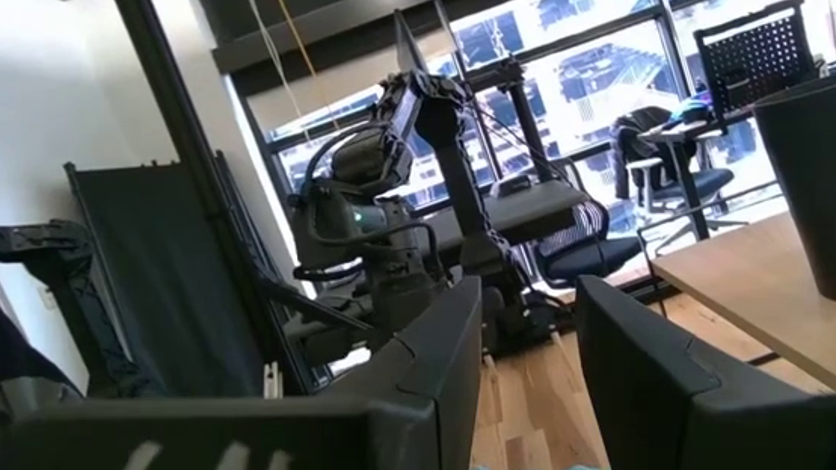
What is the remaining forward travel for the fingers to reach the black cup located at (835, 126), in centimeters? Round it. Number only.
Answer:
17
